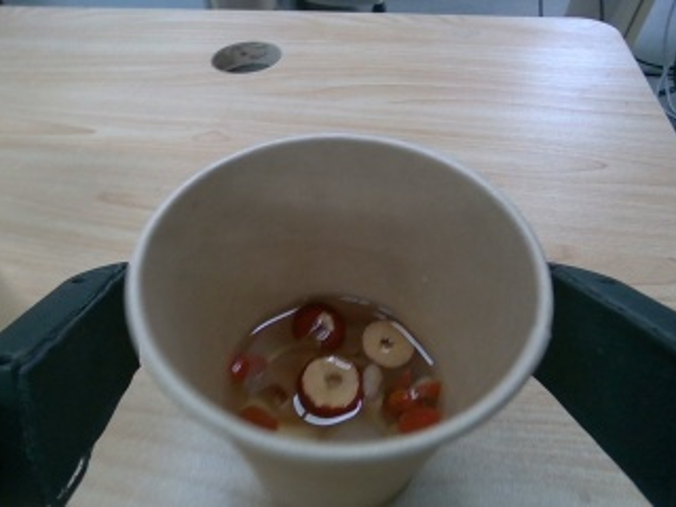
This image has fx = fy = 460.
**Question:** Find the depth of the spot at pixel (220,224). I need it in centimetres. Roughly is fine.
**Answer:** 10

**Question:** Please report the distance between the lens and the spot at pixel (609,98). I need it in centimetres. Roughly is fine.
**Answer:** 28

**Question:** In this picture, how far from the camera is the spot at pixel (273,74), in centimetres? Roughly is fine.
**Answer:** 30

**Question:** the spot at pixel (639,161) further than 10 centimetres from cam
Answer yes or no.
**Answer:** Yes.

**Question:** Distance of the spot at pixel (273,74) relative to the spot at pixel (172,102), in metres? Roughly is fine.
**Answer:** 0.07

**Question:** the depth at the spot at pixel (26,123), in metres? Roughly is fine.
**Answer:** 0.26

